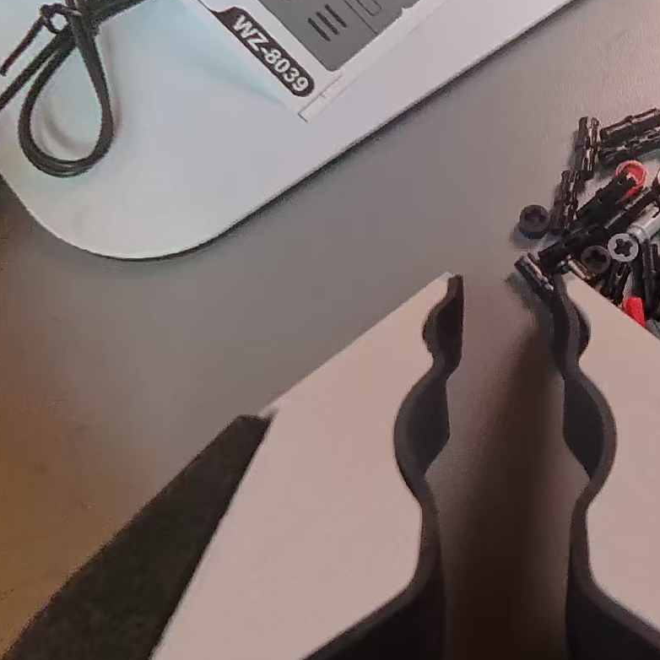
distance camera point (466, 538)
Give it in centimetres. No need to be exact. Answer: 14 centimetres
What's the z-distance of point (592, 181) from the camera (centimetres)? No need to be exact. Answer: 16 centimetres
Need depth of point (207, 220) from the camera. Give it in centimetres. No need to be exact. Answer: 17 centimetres
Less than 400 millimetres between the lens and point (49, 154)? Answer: yes
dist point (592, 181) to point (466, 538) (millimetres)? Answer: 91 millimetres
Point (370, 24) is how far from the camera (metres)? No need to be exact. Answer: 0.18 metres
